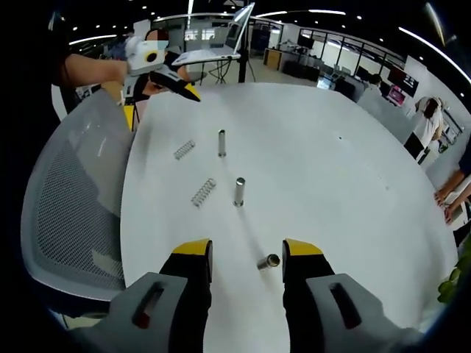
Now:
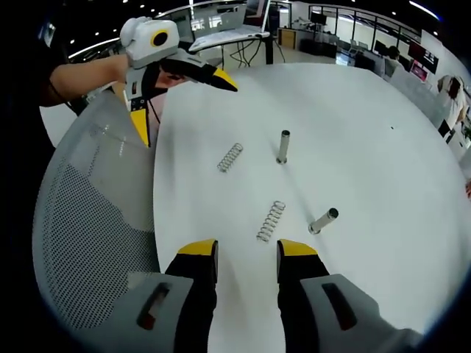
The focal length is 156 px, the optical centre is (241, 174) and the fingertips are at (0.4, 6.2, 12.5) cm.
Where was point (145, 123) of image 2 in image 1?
[132, 116]
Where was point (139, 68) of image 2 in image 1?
[134, 76]
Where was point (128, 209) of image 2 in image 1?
[103, 189]
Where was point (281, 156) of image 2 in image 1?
[222, 150]
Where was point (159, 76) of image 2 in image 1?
[147, 84]
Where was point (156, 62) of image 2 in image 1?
[146, 73]
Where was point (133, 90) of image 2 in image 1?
[128, 91]
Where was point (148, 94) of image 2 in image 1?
[137, 96]
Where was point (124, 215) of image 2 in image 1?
[100, 193]
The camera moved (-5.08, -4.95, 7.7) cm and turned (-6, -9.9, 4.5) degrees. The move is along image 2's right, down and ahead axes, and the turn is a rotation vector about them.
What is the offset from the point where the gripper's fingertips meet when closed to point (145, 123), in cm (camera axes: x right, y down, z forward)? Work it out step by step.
Match in image 1: (132, 116)
Lens distortion: too large to triangulate
Depth ≈ 16.0 cm
Right of the camera ≈ -12.0 cm
Down from the camera ≈ -6.3 cm
From the fingertips = (right, down, depth) - fingertips = (-12.0, -6.3, 16.0) - (0.4, 6.2, 12.5) = (-12.4, -12.5, 3.5) cm
Between the fingers? no
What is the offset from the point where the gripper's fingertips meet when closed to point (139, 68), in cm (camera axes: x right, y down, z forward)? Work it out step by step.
Match in image 1: (134, 76)
Lens distortion: too large to triangulate
Depth ≈ 14.2 cm
Right of the camera ≈ -14.1 cm
Down from the camera ≈ -14.5 cm
From the fingertips = (right, down, depth) - fingertips = (-14.1, -14.5, 14.2) - (0.4, 6.2, 12.5) = (-14.5, -20.7, 1.7) cm
Between the fingers? no
